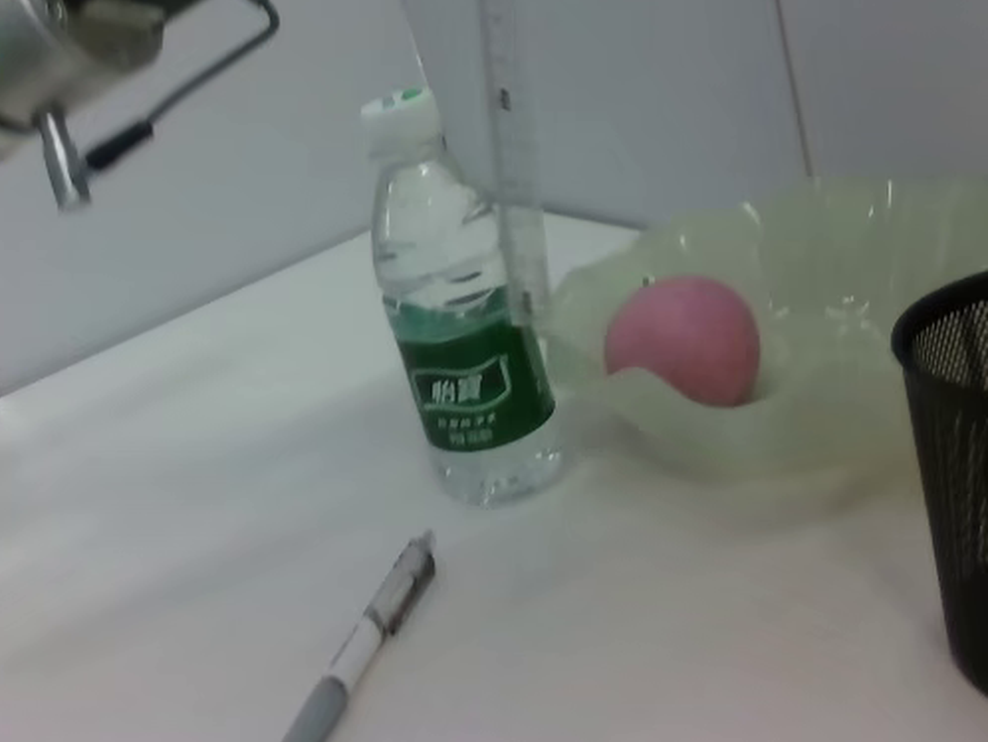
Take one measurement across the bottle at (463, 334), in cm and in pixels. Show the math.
Real span: about 18.0 cm
Edges: (390, 98), (514, 496)
Apparent span = sqrt((514 - 390)^2 + (496 - 98)^2) = 417 px
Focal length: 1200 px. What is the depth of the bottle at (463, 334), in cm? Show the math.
Distance = focal length * real span / apparent span = 1200 * 18.0 / 417 = 51.8 cm
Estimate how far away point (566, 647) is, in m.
0.42
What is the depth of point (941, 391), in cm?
31.3
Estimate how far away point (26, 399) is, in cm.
84.6
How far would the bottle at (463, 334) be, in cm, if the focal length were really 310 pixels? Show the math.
Distance = focal length * real span / apparent span = 310 * 18.0 / 417 = 13.4 cm
